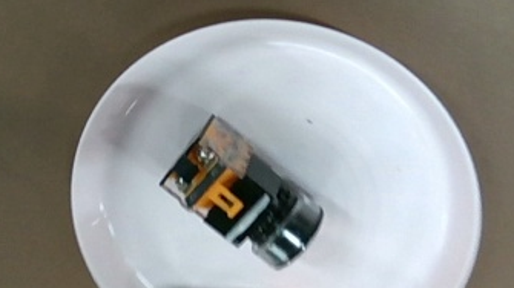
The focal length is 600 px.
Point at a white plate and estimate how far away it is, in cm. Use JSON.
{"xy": [321, 101], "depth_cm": 25.6}
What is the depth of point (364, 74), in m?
0.24
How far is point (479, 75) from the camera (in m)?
0.24
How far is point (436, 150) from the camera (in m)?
0.25
